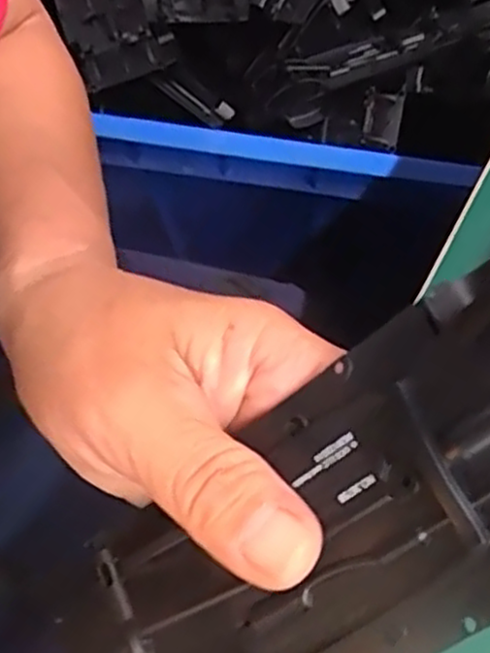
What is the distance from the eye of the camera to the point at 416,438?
154 mm

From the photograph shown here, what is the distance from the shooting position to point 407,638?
0.15 meters

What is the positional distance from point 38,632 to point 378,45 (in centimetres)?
48.6

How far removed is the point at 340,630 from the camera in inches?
6.36

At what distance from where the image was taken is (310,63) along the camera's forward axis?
1.950 ft

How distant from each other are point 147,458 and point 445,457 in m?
0.07

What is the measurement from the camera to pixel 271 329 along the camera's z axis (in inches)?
7.58

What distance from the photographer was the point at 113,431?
0.18 meters

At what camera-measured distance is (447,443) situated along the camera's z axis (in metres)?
0.15

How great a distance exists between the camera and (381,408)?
0.534ft

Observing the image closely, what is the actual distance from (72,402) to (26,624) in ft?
0.68

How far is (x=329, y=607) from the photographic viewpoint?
164 millimetres

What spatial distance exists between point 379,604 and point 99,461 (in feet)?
0.25

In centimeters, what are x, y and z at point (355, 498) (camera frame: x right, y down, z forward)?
(2.6, 4.0, 16.5)

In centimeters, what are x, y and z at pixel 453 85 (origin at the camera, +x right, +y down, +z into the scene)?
(16.0, -18.1, 54.4)

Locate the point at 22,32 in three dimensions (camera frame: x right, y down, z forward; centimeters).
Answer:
(-9.1, -12.3, 33.4)
